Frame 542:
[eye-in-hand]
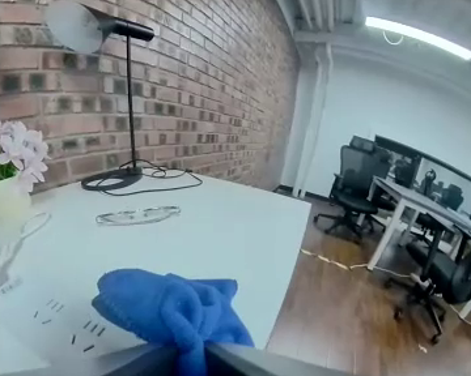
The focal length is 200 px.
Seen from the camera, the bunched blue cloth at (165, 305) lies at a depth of 0.09 m.
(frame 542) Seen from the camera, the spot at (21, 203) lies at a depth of 0.26 m.
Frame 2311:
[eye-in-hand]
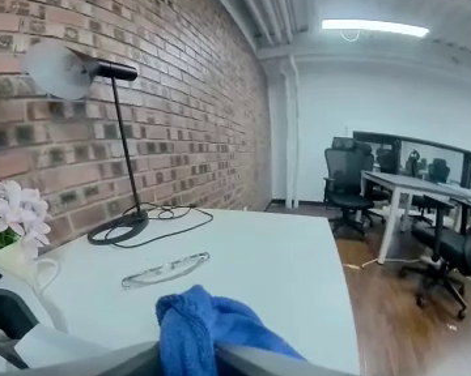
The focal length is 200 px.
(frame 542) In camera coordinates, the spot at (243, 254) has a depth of 0.26 m.
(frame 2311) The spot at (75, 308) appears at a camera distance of 0.17 m.
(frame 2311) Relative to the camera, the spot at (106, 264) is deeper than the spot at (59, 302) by 0.11 m.
